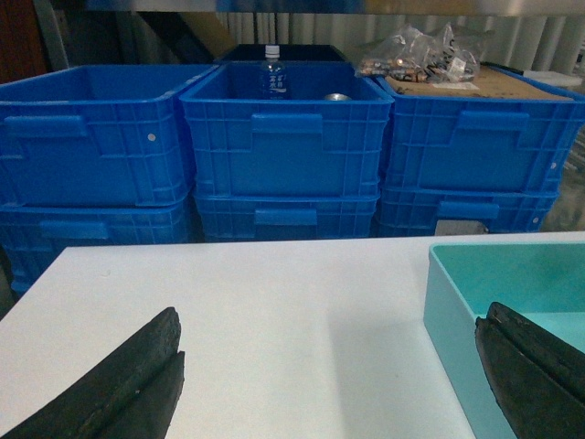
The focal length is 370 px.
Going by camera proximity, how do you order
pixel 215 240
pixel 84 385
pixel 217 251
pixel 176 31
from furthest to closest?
1. pixel 176 31
2. pixel 215 240
3. pixel 217 251
4. pixel 84 385

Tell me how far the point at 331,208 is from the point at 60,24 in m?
0.79

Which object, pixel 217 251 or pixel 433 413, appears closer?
pixel 433 413

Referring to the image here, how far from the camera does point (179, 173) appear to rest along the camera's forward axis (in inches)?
22.38

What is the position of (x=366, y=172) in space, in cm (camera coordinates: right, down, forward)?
(10.5, -9.3, 59.5)

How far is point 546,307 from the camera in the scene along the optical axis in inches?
17.42

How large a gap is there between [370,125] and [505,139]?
231 mm

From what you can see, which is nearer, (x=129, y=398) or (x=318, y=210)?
(x=129, y=398)

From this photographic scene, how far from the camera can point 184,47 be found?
4.053 ft

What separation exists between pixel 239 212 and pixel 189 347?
265mm

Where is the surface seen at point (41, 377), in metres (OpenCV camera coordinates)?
(-0.261, 0.148, 0.373)

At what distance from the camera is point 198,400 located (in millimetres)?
348

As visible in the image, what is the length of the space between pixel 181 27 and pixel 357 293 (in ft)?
3.71

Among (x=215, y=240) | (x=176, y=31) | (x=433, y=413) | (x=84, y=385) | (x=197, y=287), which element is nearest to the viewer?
(x=84, y=385)

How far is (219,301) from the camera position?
47.2 centimetres

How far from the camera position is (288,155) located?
57.1cm

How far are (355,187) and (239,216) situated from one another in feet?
0.64

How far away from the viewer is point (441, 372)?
1.234 ft

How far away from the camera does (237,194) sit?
0.61m

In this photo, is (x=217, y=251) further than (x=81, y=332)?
Yes

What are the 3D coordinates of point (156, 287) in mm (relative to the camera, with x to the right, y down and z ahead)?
(-192, 76, 493)

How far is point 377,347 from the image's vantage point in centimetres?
40.6

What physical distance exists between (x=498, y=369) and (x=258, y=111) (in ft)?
1.62
